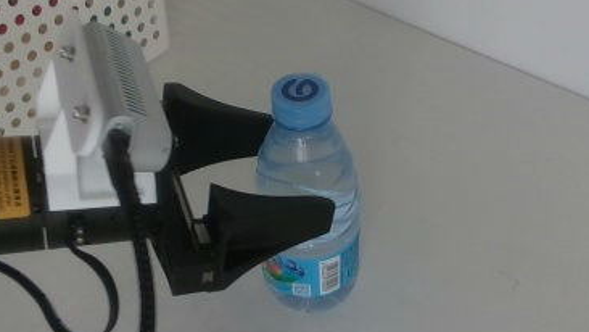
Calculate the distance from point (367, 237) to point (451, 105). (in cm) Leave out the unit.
17.0
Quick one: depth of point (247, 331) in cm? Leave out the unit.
47.5
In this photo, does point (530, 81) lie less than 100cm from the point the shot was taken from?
Yes
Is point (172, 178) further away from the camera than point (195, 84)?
No
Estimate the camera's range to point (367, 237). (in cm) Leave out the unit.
52.9
